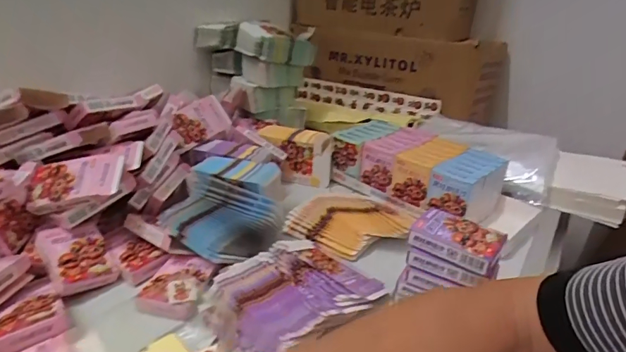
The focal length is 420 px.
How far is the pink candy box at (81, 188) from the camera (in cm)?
54.2
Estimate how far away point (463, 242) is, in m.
0.454
